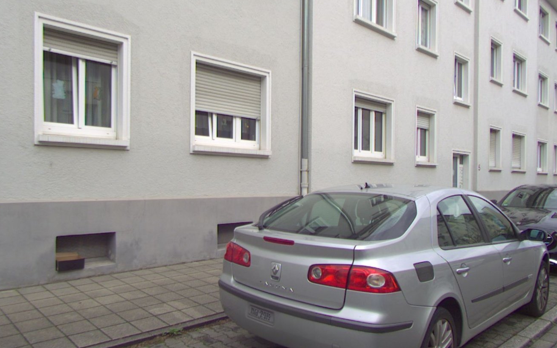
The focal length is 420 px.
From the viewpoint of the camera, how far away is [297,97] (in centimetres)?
867

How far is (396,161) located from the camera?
36.5ft

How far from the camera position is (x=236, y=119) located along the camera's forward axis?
781 cm

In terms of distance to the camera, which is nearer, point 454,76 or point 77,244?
point 77,244

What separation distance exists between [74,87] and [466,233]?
5.17 meters

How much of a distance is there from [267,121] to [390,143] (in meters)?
4.27

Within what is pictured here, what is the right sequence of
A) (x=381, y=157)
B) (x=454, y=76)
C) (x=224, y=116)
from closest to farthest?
(x=224, y=116)
(x=381, y=157)
(x=454, y=76)

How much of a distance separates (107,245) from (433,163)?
9597mm

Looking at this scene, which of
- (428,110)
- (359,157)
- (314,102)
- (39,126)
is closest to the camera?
(39,126)

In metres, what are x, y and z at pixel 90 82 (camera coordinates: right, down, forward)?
(-2.78, -1.30, 6.02)

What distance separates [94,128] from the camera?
587 centimetres

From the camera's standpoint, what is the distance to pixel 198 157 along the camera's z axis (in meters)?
6.92

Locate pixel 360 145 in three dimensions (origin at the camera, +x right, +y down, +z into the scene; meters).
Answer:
(1.93, -0.65, 10.35)

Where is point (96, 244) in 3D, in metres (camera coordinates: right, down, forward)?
(-2.61, 0.97, 5.82)

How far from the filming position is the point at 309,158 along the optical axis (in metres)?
8.76

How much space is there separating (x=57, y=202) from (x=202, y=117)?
3044 mm

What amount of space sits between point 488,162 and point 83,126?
14.2 meters

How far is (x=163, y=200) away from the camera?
6327 millimetres

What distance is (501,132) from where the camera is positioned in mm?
16815

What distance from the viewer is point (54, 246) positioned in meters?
5.34

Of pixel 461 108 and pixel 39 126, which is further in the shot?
pixel 461 108

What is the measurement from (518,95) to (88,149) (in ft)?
57.7

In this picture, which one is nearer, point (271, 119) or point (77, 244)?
point (77, 244)
